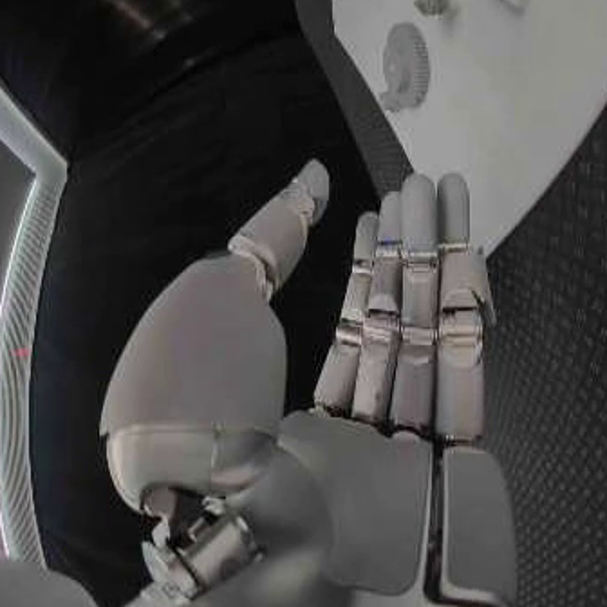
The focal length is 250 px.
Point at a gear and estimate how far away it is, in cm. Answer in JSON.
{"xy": [405, 60], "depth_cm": 16.1}
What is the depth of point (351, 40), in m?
0.290
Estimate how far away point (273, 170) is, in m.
0.872
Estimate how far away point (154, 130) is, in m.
1.039
